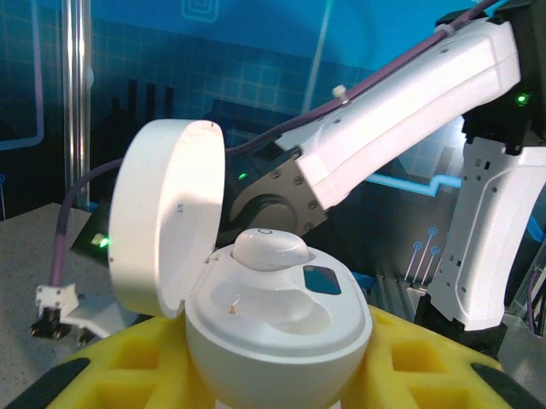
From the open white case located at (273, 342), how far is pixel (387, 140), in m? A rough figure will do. Roughly 0.22 metres.
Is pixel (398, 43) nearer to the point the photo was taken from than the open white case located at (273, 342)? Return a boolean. False
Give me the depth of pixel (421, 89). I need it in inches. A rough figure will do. The depth is 9 inches.
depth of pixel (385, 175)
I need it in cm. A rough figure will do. Pixel (385, 175) sits about 66 centimetres away.
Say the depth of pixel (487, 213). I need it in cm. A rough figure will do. It's roughly 31 centimetres from the lens.
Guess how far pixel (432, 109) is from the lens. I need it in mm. Estimated at 242 millimetres.
